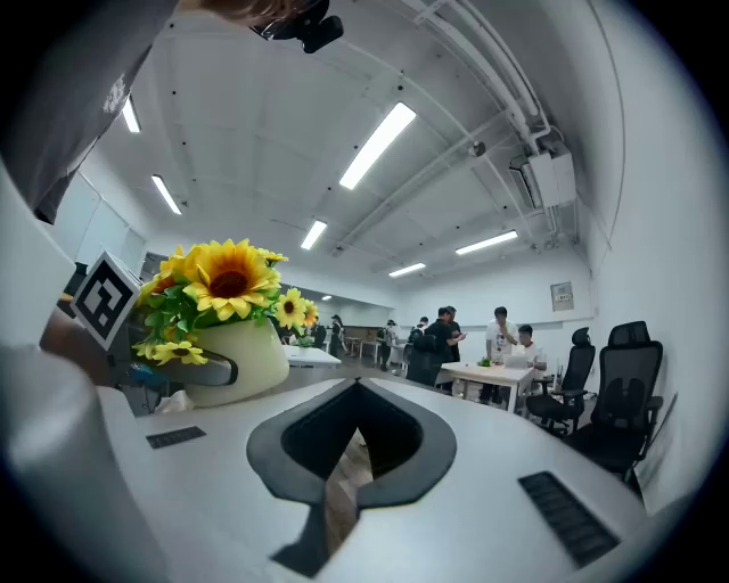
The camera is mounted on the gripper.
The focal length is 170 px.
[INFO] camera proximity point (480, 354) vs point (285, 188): point (285, 188)
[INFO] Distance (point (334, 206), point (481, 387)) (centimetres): 509
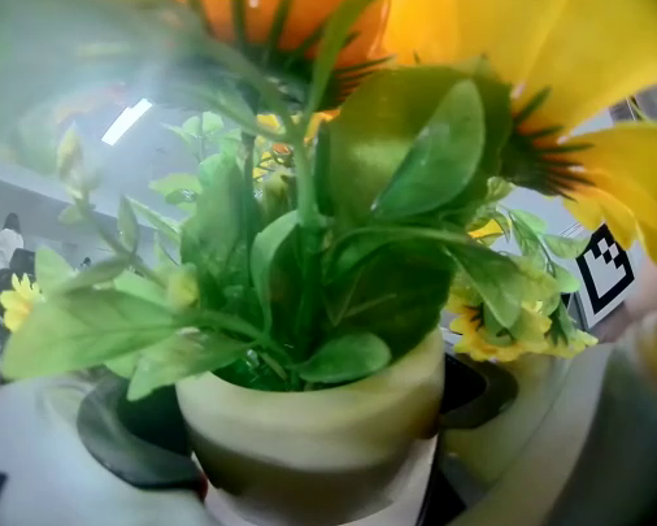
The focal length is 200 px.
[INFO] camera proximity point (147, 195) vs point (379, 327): point (379, 327)
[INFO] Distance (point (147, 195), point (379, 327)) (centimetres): 484
